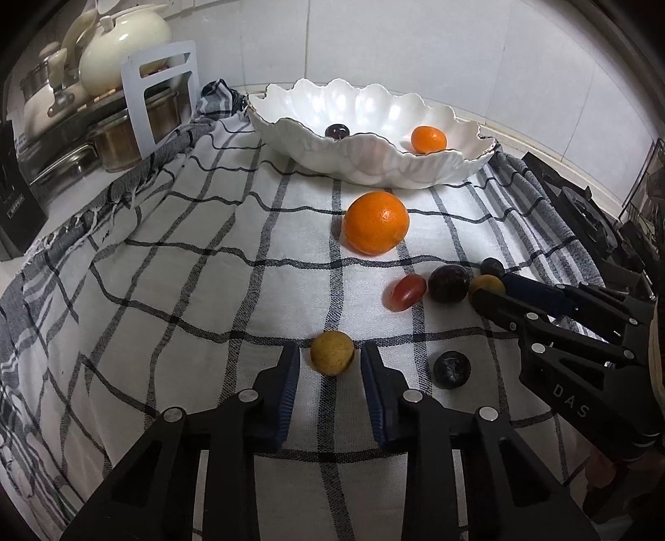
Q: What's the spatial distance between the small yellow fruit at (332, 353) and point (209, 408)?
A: Approximately 71 millimeters.
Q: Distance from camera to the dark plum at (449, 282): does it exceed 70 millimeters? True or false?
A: True.
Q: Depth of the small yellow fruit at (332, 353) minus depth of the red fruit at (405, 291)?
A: Approximately -30 millimeters.
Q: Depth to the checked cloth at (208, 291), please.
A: Approximately 151 millimeters.
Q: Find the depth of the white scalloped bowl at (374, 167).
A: Approximately 179 millimeters.
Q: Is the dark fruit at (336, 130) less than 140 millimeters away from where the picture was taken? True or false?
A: False.
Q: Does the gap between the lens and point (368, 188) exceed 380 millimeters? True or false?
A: False.
